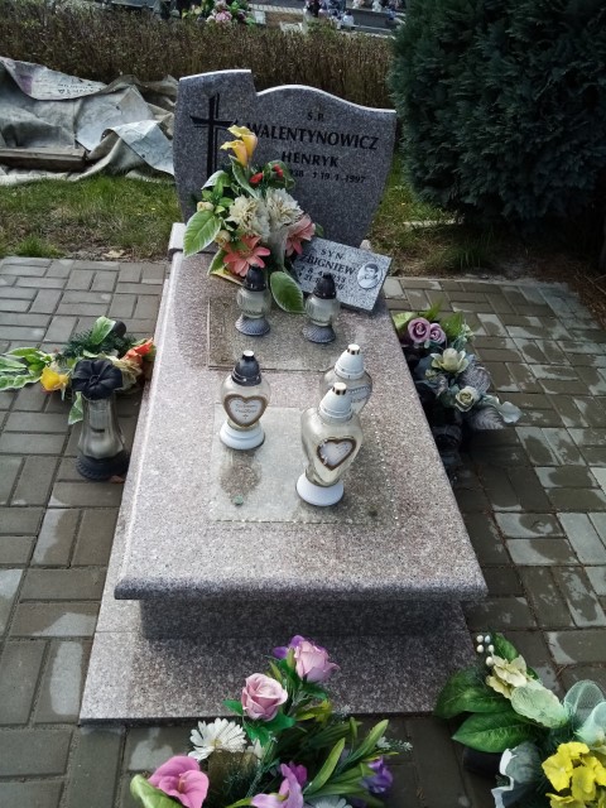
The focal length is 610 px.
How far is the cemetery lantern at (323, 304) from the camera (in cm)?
199.4
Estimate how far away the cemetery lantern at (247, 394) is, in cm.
156.3
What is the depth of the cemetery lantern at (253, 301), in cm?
198.5
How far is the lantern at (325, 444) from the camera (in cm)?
142.7
